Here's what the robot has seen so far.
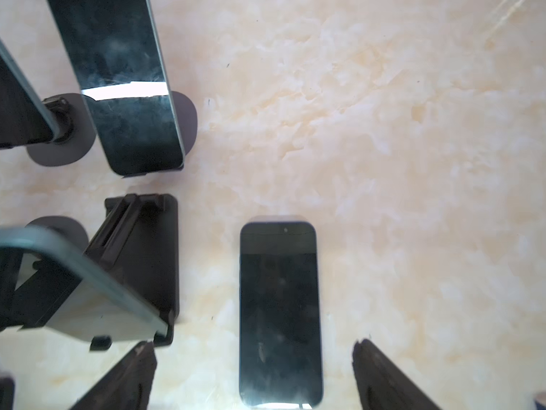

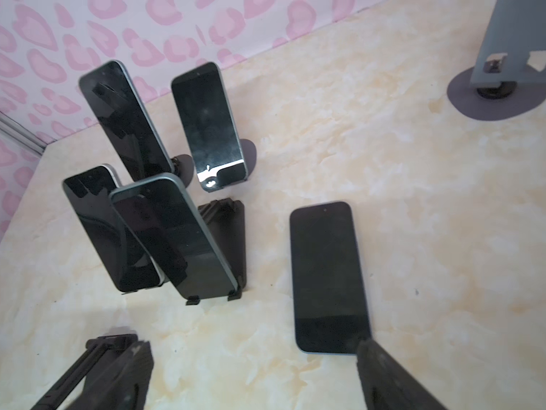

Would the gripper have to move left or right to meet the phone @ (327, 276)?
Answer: Right.
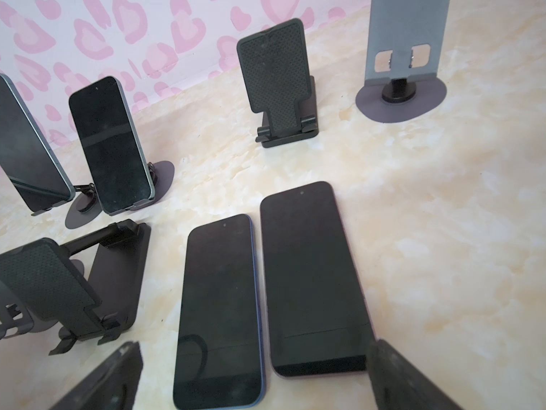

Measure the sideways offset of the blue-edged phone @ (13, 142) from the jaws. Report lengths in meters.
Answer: Left: 0.286 m.
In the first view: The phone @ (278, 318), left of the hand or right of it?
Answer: Right.
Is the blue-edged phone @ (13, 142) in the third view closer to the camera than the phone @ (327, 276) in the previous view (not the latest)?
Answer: No.
